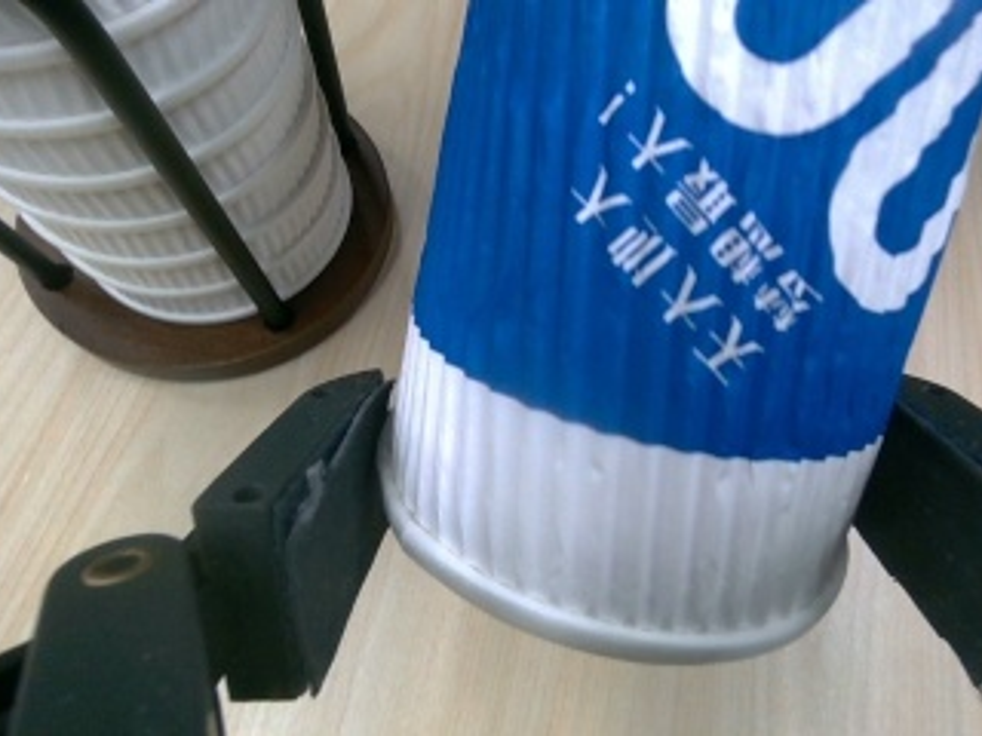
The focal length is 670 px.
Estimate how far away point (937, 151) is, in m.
0.056
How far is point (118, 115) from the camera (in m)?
0.110
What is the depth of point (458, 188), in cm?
6.3
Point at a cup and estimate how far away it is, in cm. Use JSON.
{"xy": [707, 151], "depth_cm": 5.1}
